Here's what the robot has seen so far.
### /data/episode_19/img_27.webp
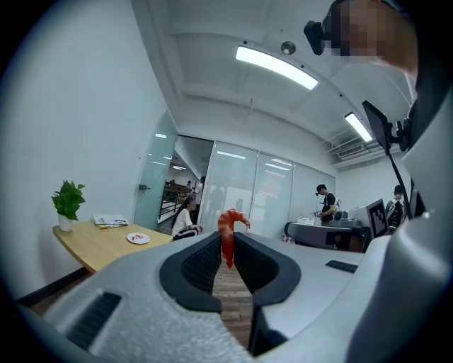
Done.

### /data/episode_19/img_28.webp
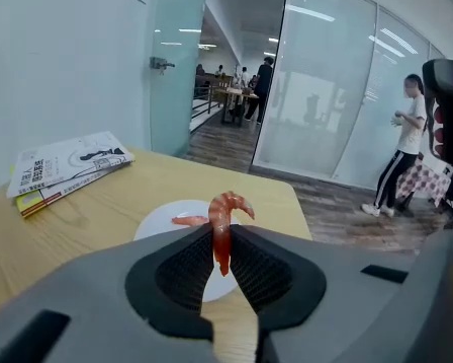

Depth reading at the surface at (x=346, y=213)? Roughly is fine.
1.4 m
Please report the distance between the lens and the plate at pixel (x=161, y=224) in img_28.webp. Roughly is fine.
0.2 m
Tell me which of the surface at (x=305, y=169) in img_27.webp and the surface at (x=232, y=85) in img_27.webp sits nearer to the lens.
The surface at (x=232, y=85) in img_27.webp
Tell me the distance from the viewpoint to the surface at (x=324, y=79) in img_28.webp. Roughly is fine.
1.3 m
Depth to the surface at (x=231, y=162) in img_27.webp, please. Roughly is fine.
2.4 m
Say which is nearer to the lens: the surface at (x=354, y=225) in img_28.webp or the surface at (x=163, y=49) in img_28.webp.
The surface at (x=163, y=49) in img_28.webp
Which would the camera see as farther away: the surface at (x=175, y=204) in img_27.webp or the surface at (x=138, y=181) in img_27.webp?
The surface at (x=175, y=204) in img_27.webp
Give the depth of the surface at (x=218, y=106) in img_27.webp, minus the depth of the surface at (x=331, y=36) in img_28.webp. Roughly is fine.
1.6 m
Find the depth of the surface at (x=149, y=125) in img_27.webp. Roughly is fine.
1.3 m
